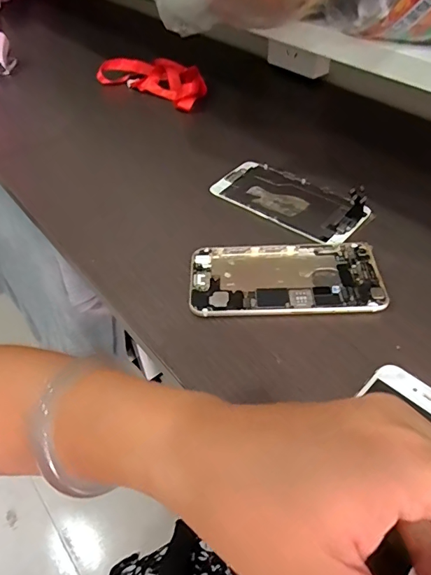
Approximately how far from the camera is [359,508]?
0.387 ft

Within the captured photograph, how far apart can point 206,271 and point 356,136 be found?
0.861 feet

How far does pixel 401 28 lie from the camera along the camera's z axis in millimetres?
239

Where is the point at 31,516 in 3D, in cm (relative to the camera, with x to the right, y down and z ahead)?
(-44.0, 54.9, 101.1)

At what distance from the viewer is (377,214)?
0.360 meters

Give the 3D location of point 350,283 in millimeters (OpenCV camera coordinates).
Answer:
(98, -3, 307)

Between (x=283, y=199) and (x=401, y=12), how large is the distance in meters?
0.167

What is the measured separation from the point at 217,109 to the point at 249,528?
1.566 ft

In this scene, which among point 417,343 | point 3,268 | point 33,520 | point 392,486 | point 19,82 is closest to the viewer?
point 392,486

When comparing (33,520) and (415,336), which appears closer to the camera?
(415,336)

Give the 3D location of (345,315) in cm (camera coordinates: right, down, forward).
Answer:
(8.9, 1.9, 28.6)

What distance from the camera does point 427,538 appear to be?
15.7 cm

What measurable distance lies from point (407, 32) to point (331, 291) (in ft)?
0.531

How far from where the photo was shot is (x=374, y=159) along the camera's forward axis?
428 mm

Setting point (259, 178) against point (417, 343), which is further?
point (259, 178)

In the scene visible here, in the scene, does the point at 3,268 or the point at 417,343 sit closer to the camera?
the point at 417,343

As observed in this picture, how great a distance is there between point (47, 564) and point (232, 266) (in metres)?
0.967

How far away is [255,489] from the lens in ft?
0.430

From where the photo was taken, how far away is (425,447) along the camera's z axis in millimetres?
121

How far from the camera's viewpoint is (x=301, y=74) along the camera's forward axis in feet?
1.792

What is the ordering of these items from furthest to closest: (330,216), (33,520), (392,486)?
(33,520)
(330,216)
(392,486)

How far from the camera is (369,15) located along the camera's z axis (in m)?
0.241

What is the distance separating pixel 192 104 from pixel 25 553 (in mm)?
1024
